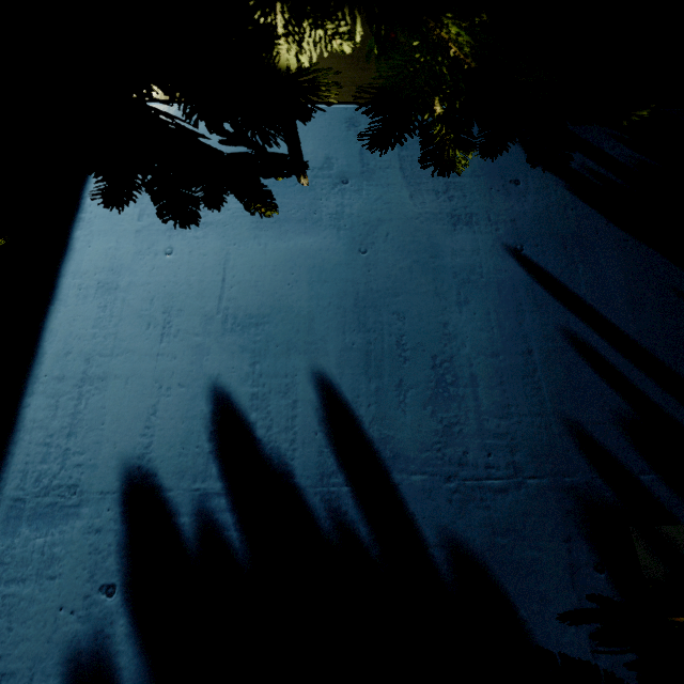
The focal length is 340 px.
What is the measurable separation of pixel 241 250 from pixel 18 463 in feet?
4.42

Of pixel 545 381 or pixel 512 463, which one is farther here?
pixel 545 381

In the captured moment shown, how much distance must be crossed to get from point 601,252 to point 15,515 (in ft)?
9.97

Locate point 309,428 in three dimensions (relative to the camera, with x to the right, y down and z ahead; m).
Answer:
(-0.14, 0.38, 1.52)

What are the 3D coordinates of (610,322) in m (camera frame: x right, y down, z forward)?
(1.38, -0.10, 1.75)

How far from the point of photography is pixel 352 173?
6.72 ft

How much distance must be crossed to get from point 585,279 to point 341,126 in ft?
5.60

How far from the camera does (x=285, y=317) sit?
170cm

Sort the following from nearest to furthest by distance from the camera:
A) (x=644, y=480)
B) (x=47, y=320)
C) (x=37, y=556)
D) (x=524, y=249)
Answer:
(x=37, y=556) → (x=644, y=480) → (x=47, y=320) → (x=524, y=249)

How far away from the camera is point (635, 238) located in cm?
195

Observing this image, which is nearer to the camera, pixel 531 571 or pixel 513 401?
pixel 531 571

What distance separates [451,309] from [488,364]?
330 mm

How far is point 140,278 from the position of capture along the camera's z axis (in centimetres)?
175

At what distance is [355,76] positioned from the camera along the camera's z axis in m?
2.35

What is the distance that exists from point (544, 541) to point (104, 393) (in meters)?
1.99

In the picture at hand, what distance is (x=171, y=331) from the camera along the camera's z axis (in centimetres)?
166

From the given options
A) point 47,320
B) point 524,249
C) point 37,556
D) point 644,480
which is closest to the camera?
point 37,556

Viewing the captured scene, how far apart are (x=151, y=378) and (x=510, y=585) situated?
1.74m

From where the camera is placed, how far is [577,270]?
6.09 ft

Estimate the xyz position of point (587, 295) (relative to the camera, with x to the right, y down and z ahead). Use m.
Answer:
(1.29, -0.25, 1.80)

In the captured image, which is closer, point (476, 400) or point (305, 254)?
point (476, 400)

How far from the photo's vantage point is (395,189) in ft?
6.61

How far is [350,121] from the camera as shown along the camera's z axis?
220 cm
